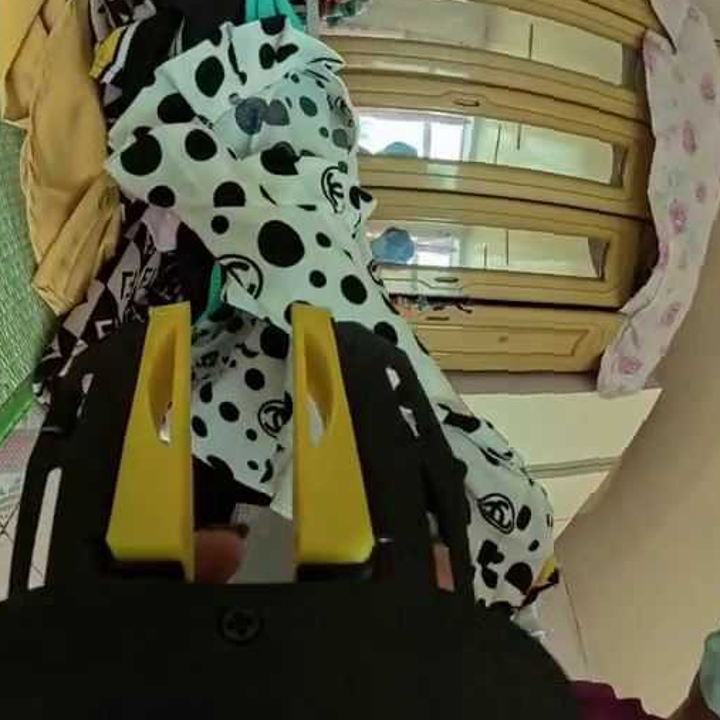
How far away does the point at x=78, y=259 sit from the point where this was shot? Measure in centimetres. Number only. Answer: 19.0
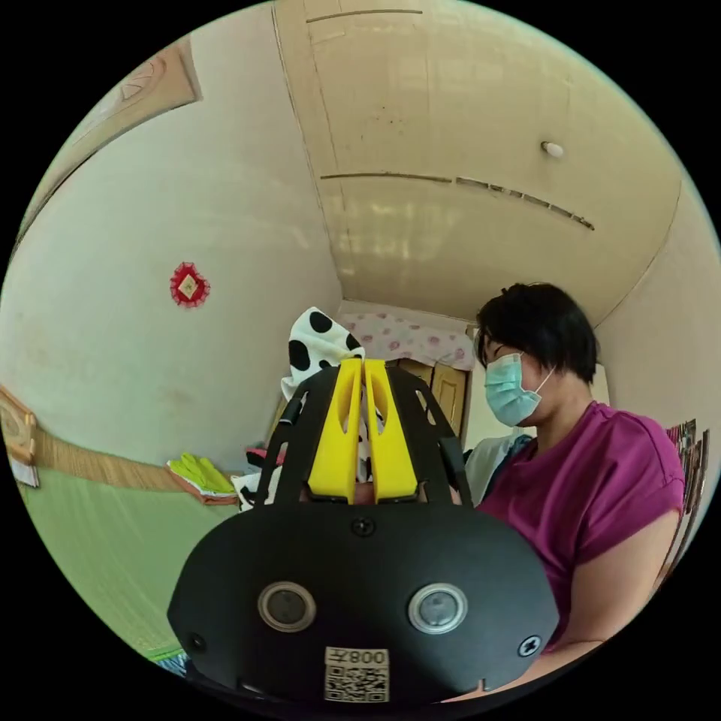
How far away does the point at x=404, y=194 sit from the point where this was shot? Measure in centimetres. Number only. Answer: 140.0
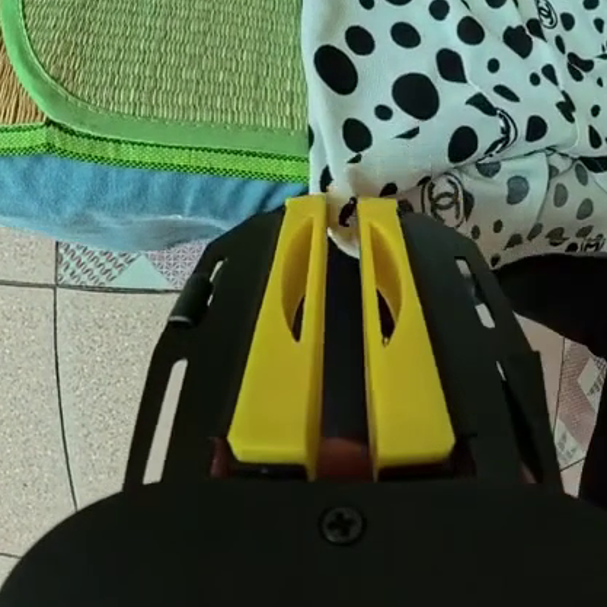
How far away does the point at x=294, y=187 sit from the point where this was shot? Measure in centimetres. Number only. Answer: 19.6
